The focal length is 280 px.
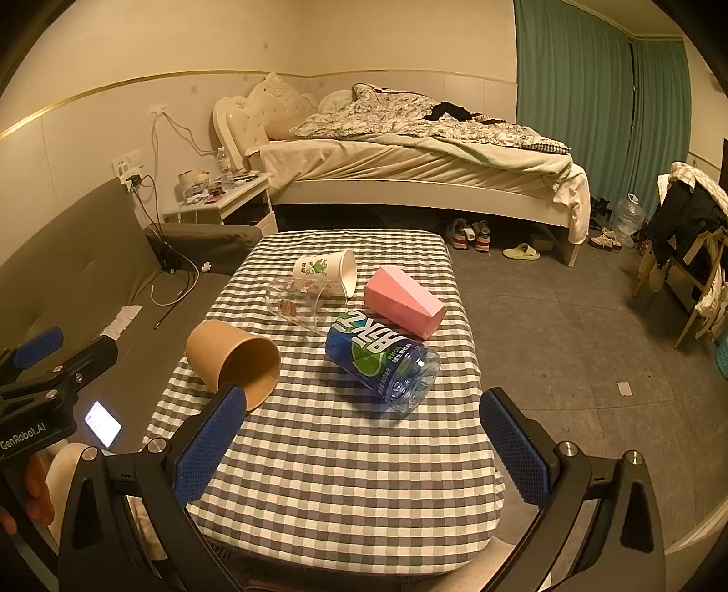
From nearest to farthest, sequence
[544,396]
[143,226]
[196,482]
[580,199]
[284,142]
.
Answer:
[196,482] < [544,396] < [143,226] < [580,199] < [284,142]

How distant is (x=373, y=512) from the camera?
20.1 cm

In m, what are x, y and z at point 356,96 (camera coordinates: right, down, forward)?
(-0.056, -1.492, 1.605)

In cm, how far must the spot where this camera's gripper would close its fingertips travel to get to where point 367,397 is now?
18.0

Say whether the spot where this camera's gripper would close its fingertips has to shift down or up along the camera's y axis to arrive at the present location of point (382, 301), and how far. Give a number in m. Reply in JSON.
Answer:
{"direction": "up", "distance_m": 0.042}

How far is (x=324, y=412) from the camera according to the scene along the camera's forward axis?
0.28m

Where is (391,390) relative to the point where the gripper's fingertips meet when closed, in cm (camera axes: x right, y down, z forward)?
(2.5, 4.3, 12.5)

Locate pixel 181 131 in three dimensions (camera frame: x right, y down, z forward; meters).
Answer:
(-0.936, -0.894, 1.007)

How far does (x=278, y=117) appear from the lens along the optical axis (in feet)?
5.42

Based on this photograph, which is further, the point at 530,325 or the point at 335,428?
the point at 530,325

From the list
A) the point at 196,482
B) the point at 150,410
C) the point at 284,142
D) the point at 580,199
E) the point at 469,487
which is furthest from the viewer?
the point at 284,142

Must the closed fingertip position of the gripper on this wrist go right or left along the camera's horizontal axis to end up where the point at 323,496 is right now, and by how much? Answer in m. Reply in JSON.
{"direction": "left", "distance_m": 0.038}

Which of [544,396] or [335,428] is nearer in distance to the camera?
[335,428]

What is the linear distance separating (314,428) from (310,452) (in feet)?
0.09

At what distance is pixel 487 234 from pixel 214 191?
1456 millimetres

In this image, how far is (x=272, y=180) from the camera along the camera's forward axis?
1415 mm

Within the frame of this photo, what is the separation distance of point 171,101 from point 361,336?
1.53 meters

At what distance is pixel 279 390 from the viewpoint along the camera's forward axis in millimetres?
306

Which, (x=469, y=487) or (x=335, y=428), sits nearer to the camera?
(x=469, y=487)

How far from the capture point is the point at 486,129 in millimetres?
1278

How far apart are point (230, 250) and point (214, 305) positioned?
502 mm

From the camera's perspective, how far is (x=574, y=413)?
726 mm

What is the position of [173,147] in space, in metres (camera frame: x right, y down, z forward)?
(-0.948, -0.786, 0.994)

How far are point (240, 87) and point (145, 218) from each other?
3.796 feet

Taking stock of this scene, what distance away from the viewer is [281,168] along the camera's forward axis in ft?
4.61

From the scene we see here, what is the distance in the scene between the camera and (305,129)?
4.603ft

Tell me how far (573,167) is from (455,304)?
4.576ft
